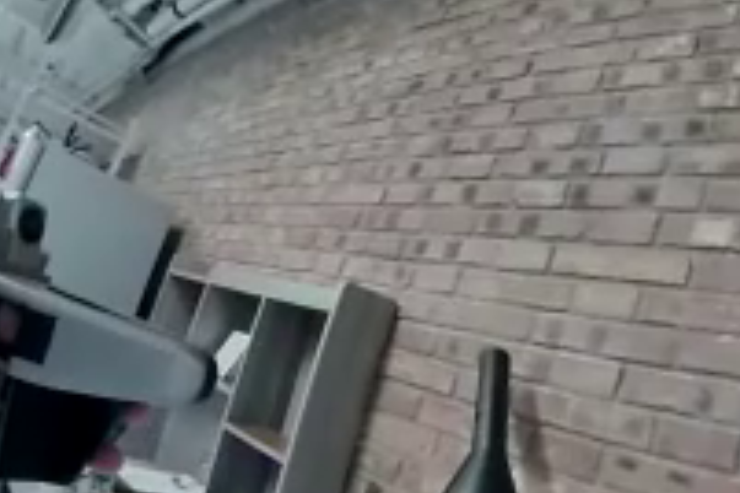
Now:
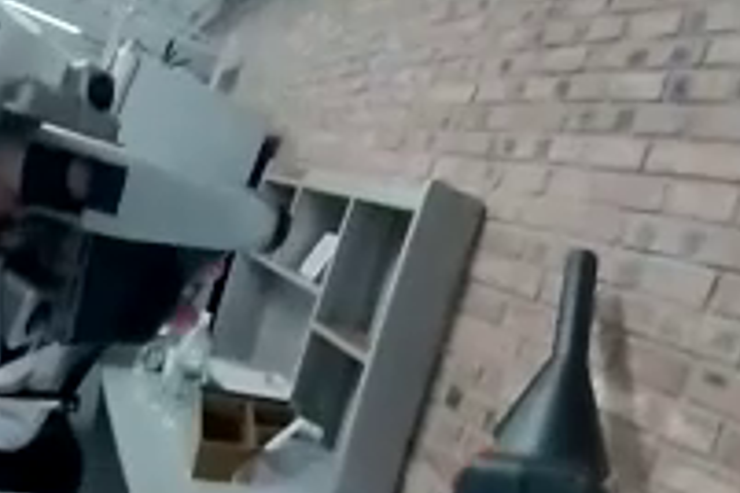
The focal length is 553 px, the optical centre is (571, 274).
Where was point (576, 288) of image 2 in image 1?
[491, 385]
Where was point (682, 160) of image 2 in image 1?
[585, 261]
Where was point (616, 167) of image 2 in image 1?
[523, 269]
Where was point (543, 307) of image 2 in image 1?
[458, 402]
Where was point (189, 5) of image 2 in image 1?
[90, 86]
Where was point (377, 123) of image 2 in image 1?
[286, 220]
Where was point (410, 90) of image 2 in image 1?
[319, 189]
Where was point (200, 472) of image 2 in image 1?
out of view
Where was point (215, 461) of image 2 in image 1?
out of view
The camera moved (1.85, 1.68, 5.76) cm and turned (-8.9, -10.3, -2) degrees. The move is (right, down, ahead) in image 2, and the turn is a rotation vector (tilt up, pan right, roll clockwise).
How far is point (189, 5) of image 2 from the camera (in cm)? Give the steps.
Same point in image 1: (90, 86)
Lens distortion: too large to triangulate
Depth by eye ~ 409.9 cm
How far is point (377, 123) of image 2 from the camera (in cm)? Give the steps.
Same point in image 1: (286, 220)
Lens distortion: too large to triangulate
Depth by eye ~ 145.2 cm
